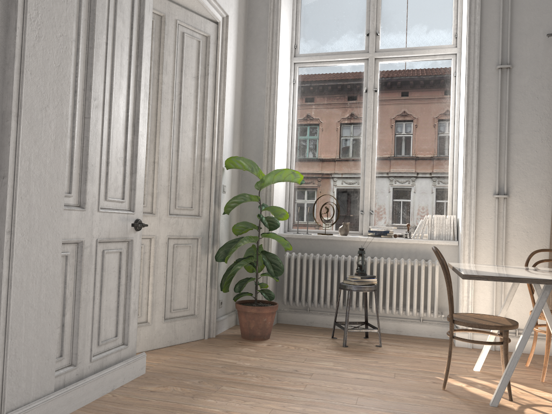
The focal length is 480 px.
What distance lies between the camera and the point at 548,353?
3354mm

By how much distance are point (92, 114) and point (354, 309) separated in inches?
121

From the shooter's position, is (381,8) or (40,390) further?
(381,8)

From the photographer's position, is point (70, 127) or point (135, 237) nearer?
point (70, 127)

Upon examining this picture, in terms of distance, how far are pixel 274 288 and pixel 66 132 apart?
297 centimetres

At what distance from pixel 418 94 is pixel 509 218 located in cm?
159

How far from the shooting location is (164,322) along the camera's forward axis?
385 centimetres

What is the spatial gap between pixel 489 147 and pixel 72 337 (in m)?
3.70

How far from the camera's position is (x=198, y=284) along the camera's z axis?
414cm

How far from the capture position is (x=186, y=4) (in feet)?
13.0

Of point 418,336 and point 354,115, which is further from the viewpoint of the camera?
point 354,115

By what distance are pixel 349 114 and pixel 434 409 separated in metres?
3.27

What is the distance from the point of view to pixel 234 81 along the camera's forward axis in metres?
4.70

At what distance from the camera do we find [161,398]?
2.75 m

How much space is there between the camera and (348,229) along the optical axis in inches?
193

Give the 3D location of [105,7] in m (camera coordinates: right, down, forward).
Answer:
(-0.98, -1.17, 2.75)

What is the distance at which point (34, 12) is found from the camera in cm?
221

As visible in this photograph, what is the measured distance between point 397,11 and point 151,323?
3.99 metres

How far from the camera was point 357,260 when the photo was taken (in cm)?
437

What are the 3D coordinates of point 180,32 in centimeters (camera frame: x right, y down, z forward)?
(-79, -149, 398)

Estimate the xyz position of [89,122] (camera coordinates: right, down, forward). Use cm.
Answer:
(-103, -49, 263)

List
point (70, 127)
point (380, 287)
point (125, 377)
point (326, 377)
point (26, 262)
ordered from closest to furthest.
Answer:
point (26, 262) → point (70, 127) → point (125, 377) → point (326, 377) → point (380, 287)

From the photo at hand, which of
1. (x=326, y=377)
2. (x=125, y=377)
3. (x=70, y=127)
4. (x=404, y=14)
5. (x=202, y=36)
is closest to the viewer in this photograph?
(x=70, y=127)
